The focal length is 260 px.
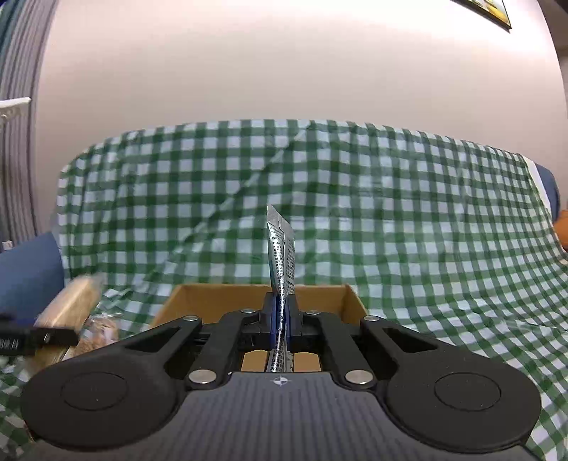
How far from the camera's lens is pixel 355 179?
0.66 m

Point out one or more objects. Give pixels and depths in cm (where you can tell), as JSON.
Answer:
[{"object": "thin silver foil snack packet", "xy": [281, 252]}, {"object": "green-and-white checked cloth", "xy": [391, 220], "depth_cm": 64.6}, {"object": "blue cushion", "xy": [28, 270]}, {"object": "cereal bar", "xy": [71, 301], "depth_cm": 16.3}]

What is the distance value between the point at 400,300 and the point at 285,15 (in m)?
0.93

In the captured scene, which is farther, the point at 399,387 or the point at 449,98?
the point at 449,98

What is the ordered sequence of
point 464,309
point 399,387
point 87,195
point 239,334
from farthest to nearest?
1. point 87,195
2. point 464,309
3. point 239,334
4. point 399,387

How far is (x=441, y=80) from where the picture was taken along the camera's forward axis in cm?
72.9

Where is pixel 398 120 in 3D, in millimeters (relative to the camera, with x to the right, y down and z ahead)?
(387, -389, 761)

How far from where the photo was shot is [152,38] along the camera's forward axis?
648 mm

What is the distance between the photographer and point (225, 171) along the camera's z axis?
63.9cm

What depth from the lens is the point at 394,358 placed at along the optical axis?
0.202 feet

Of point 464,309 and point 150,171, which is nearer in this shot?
point 464,309

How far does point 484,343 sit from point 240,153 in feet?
2.38

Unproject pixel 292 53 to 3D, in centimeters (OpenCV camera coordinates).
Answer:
(3.4, -58.3, 69.6)

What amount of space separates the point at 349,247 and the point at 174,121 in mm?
644

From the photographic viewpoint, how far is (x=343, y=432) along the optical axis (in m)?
0.04

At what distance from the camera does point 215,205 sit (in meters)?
0.64

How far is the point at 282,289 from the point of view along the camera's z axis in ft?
0.42

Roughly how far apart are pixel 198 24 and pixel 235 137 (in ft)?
1.61
